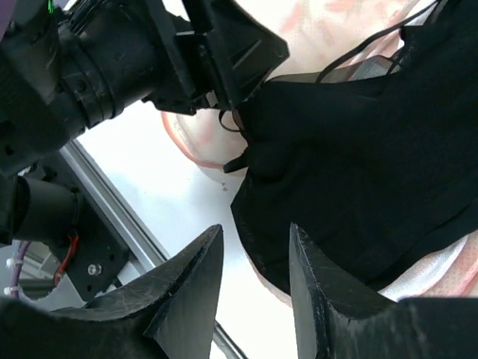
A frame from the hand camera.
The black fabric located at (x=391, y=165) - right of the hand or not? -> yep
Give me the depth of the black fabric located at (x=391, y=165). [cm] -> around 23.8cm
